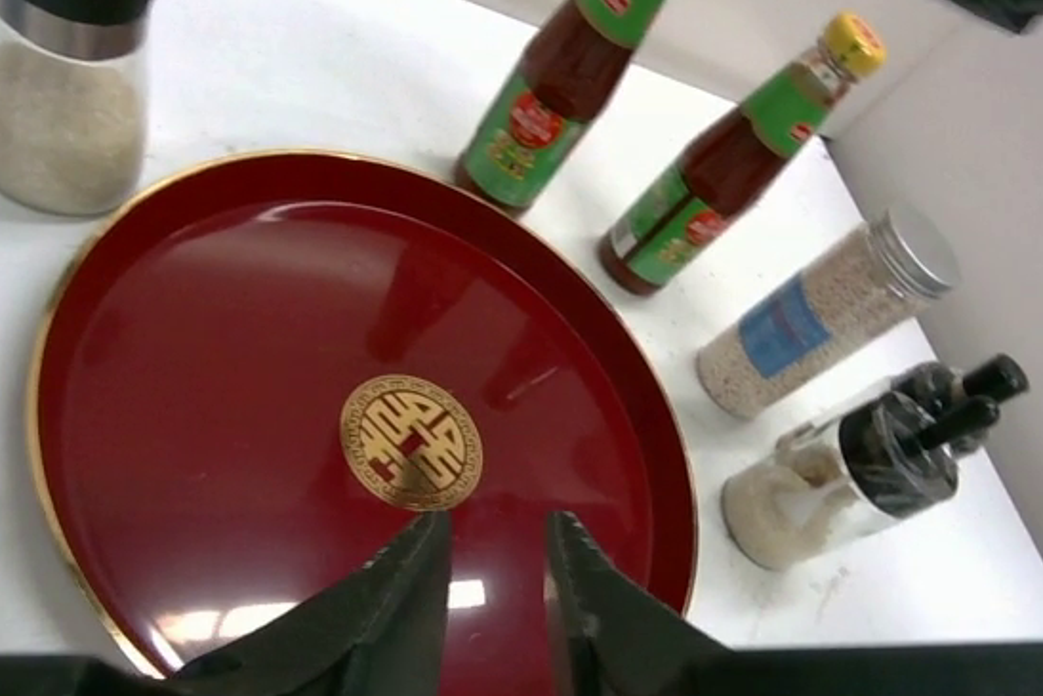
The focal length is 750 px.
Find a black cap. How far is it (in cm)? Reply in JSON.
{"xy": [102, 10], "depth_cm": 23.9}
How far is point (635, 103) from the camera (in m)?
0.613
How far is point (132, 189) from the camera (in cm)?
32.5
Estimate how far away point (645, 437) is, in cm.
41.9
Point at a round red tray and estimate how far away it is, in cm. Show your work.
Location: (300, 349)
Edges: (46, 324), (689, 589)
Size in pixels = √((689 - 46)² + (589 - 324)²) = 695 px
Actual size ≈ 29.4 cm
Distance = focal length × actual size / size in pixels = 750 × 29.4 / 695 = 31.7 cm
